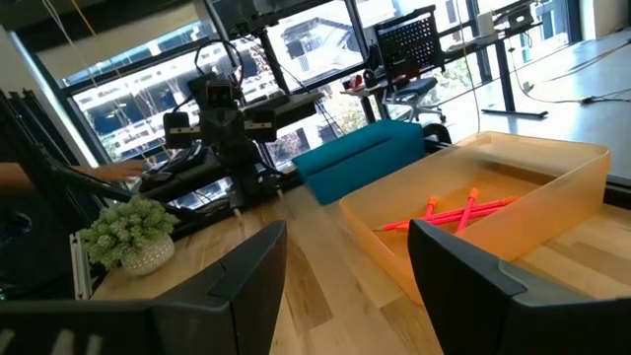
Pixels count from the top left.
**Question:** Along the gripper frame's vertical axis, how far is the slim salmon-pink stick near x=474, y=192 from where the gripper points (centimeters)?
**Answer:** down 11.1cm

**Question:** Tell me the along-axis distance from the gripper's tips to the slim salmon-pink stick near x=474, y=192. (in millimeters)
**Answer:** approximately 297mm

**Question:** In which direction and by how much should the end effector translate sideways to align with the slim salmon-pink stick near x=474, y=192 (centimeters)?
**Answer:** right 19.2cm

